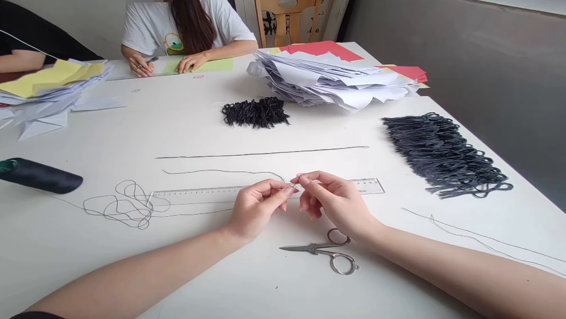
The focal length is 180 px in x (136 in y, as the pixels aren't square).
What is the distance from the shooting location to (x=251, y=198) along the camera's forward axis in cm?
24.1

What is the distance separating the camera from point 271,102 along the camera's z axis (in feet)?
1.46

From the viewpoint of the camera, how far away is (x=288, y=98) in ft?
1.59

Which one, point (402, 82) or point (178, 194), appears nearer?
point (178, 194)

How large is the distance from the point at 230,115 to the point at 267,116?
10.7 cm

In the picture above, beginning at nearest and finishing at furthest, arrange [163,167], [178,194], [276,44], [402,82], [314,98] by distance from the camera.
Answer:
1. [178,194]
2. [163,167]
3. [314,98]
4. [402,82]
5. [276,44]

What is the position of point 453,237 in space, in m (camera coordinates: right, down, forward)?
(0.241, 0.147, 0.283)

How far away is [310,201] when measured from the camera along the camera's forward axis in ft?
0.83

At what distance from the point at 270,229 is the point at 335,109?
40.2cm

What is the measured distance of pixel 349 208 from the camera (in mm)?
220

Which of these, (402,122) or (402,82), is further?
(402,82)

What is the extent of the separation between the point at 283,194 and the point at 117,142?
1.494 feet

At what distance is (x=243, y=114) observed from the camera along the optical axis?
44.2 cm

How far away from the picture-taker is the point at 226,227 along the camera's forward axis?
0.23 metres

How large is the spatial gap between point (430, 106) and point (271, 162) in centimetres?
45.1

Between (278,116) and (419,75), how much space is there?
534 mm

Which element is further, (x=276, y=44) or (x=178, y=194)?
(x=276, y=44)

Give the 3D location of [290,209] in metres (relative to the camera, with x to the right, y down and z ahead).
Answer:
(0.011, 0.108, 0.289)

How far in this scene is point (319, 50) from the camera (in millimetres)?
746

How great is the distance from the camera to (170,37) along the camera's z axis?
0.73 m

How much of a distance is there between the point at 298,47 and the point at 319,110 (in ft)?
1.97

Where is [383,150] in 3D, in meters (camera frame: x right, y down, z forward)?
(0.203, -0.025, 0.389)

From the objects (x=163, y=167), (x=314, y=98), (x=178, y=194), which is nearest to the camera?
(x=178, y=194)
